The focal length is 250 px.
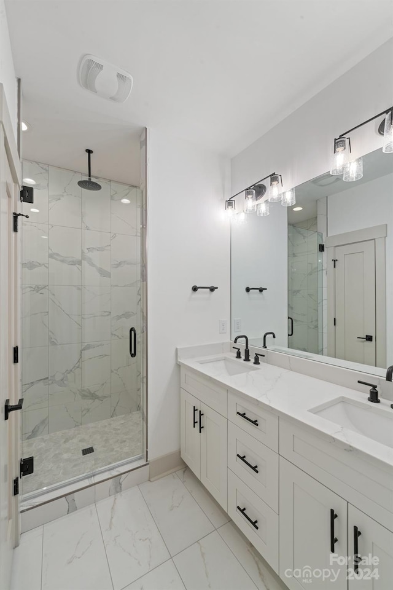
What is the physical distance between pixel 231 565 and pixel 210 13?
2.65 meters

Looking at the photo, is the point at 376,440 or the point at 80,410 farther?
the point at 80,410

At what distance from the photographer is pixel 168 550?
134cm

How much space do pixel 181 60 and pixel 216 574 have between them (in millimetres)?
2648

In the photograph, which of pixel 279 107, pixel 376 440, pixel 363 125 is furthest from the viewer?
pixel 279 107

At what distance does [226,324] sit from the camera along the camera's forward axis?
2.26 metres

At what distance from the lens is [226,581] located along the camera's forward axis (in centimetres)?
119

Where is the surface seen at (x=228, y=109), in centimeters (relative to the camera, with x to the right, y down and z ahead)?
(22, -127, 171)

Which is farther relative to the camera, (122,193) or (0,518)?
(122,193)

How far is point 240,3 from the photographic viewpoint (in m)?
1.08

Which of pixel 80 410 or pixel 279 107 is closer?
pixel 279 107

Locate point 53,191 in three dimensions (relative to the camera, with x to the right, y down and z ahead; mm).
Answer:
(-1398, -1013, 2430)

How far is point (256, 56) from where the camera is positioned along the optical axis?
133 centimetres

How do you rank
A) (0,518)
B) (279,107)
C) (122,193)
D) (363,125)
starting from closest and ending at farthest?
(0,518) < (363,125) < (279,107) < (122,193)

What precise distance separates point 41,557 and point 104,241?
7.96ft

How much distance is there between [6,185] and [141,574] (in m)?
1.95

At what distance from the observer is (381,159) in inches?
50.6

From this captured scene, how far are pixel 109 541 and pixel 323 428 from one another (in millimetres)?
1385

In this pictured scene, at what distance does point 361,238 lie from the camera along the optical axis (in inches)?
54.4

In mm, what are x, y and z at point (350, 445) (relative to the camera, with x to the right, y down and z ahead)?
(517, 504, 830)

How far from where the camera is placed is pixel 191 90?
5.05 feet

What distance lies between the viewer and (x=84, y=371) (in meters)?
2.62

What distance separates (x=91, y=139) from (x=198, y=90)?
0.96m
